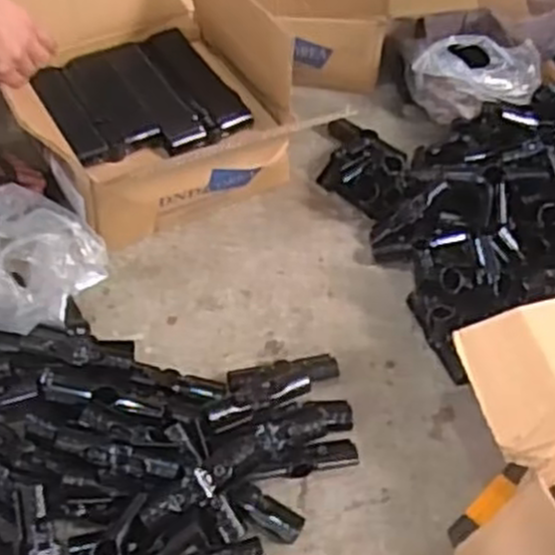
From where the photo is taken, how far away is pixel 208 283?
3.435 feet

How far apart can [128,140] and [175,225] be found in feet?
0.441

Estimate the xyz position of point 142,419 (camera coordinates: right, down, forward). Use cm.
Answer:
(-14.5, 15.3, 85.8)

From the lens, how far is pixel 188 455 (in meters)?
0.828

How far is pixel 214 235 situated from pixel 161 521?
42.8cm

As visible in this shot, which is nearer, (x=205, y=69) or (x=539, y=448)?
(x=539, y=448)

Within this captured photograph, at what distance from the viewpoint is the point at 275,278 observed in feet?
3.499

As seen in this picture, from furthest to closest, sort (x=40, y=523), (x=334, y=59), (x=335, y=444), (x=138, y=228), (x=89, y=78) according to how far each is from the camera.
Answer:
(x=334, y=59), (x=89, y=78), (x=138, y=228), (x=335, y=444), (x=40, y=523)

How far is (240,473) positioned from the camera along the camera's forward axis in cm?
83.4

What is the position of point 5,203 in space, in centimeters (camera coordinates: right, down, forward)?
(-35.1, -9.5, 100.7)

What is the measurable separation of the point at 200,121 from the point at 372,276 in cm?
32.1

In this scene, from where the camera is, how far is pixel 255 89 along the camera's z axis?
45.19 inches

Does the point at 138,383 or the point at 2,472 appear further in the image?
the point at 138,383

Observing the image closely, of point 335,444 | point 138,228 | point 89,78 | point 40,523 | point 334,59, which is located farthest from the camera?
point 334,59

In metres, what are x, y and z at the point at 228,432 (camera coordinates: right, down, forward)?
(-0.053, 0.167, 0.864)

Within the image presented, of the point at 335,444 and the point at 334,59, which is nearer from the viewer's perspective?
the point at 335,444

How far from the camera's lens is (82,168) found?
3.227 ft

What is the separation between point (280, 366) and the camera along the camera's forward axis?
37.26 inches

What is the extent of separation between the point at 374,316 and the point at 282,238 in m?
0.177

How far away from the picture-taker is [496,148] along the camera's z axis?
3.605 ft

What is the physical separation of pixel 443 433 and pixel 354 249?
295mm

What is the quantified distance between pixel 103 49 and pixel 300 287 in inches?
19.41

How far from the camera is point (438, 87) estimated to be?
128.1 cm
